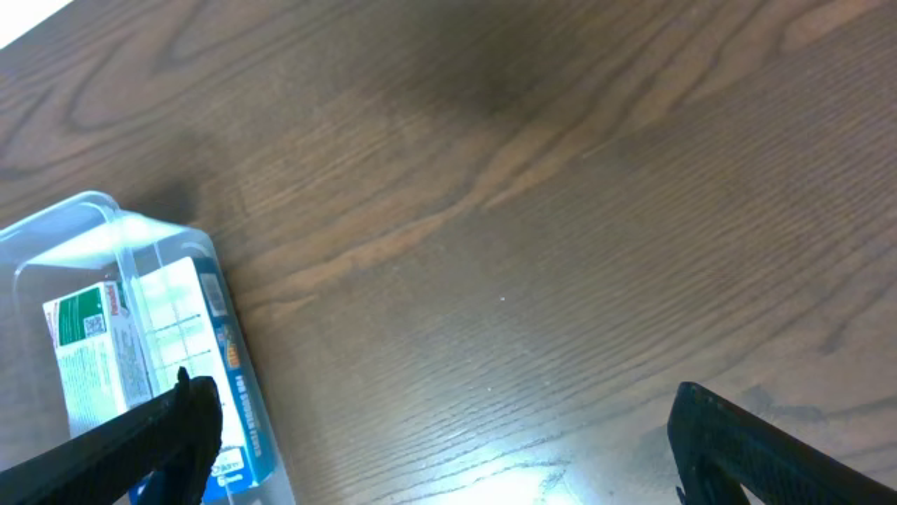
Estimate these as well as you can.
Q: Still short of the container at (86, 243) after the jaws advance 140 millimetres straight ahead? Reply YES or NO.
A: YES
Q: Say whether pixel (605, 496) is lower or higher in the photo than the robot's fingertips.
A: lower
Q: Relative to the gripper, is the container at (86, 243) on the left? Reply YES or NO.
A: YES
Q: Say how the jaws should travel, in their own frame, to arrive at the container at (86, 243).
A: 263 millimetres left, 60 millimetres down, 227 millimetres forward
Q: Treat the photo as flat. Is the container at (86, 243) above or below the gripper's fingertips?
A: above
